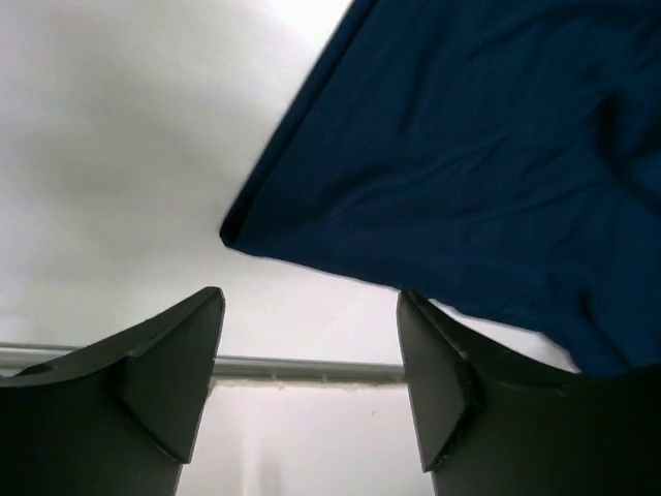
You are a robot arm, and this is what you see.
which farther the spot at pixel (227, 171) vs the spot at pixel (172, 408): the spot at pixel (227, 171)
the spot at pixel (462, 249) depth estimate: 29.1 centimetres
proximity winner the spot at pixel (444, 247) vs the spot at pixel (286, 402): the spot at pixel (444, 247)
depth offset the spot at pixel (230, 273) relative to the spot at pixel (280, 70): 7.3 centimetres
